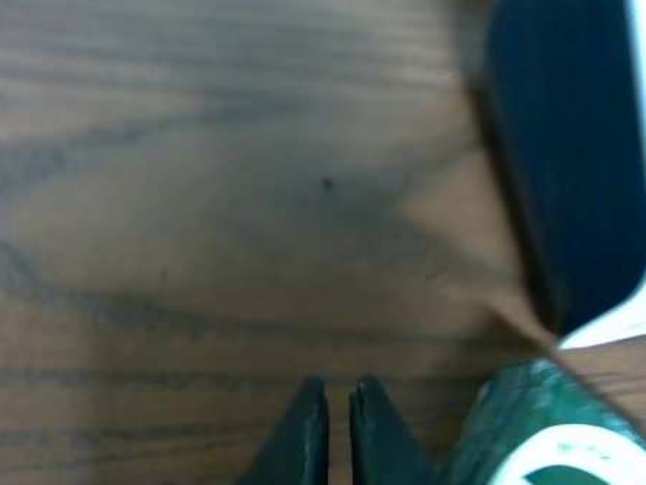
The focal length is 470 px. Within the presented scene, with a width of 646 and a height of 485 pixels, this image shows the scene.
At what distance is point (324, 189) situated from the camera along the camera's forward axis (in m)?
0.149

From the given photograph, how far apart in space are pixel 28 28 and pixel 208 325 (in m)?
0.113

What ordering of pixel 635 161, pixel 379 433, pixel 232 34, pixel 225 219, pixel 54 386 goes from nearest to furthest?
pixel 379 433 < pixel 635 161 < pixel 54 386 < pixel 225 219 < pixel 232 34

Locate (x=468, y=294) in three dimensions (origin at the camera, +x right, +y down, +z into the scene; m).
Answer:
(0.045, 0.016, 0.146)

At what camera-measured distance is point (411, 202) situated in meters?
0.153

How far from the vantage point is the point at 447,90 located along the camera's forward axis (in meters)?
0.170

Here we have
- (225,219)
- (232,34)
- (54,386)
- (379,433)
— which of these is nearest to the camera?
(379,433)

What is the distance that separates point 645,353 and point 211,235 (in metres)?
0.143

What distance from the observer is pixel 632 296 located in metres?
0.101

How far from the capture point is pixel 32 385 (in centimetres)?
11.9

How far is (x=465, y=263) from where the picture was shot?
14.9 centimetres

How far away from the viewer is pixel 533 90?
12.2 centimetres

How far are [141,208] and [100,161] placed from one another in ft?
0.064

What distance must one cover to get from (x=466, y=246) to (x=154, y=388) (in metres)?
0.101

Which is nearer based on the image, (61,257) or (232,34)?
(61,257)

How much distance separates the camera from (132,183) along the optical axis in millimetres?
140

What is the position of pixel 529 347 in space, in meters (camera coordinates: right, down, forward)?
(0.063, 0.032, 0.143)

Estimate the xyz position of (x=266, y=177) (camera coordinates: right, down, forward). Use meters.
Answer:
(-0.018, -0.020, 0.147)

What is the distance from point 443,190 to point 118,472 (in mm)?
123

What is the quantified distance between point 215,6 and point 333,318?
117 millimetres

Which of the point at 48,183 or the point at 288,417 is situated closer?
the point at 288,417

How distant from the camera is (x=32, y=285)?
12.7 centimetres

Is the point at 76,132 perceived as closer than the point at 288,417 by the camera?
No
